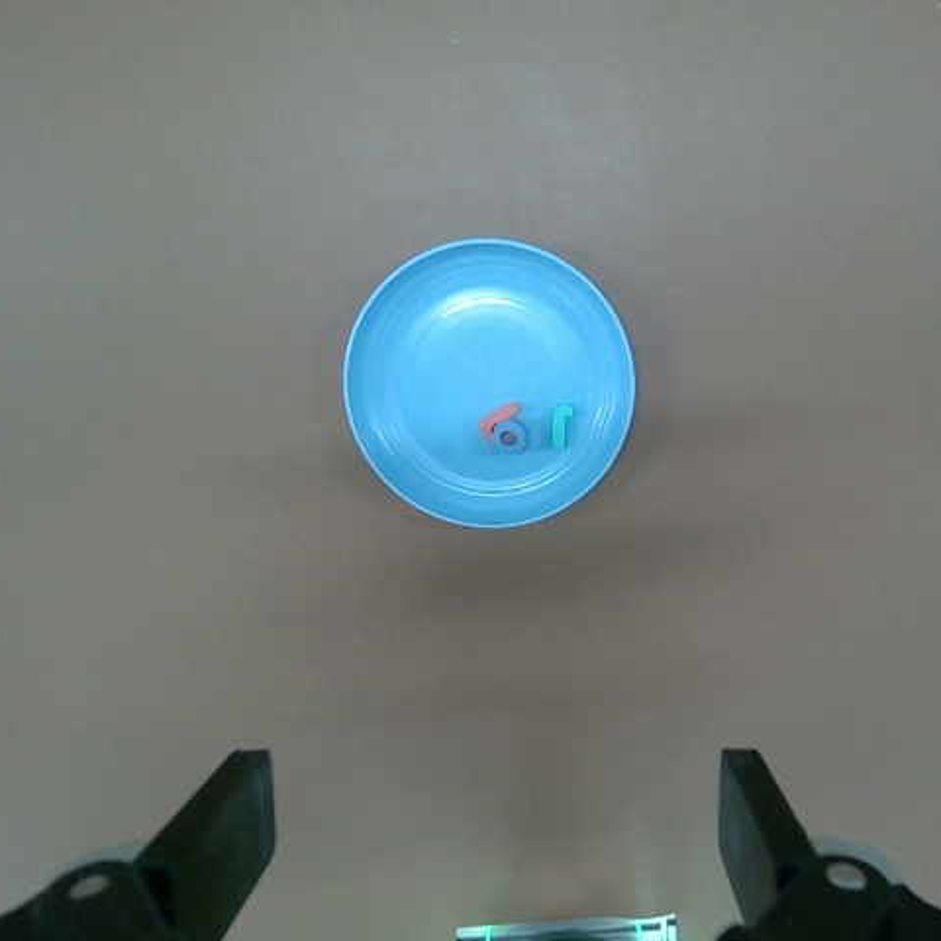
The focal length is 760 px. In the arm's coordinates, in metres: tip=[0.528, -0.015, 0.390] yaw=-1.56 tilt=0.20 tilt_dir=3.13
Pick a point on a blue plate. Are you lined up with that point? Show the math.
Blue plate: pixel (491, 383)
Spot straight below the gripper: (534, 409)
Offset right in the image ≈ -0.030 m
Offset up in the image ≈ 0.019 m
Image right, in the arm's axes = (cos(yaw), sin(yaw)) = (cos(-1.56), sin(-1.56)) = (0.011, -1.000)
Image up, in the arm's axes = (-sin(yaw), cos(yaw)) = (1.000, 0.011)
Move = offset right · image right + offset up · image up = -0.030 · (0.011, -1.000) + 0.019 · (1.000, 0.011) = (0.019, 0.030) m
New position = tip + move = (0.528, -0.015) + (0.019, 0.030) = (0.547, 0.015) m
Length of the move = √(0.019² + 0.030²) = 0.036 m
Lined up (within 0.02 m)? 0.036 ≥ 0.02, so no
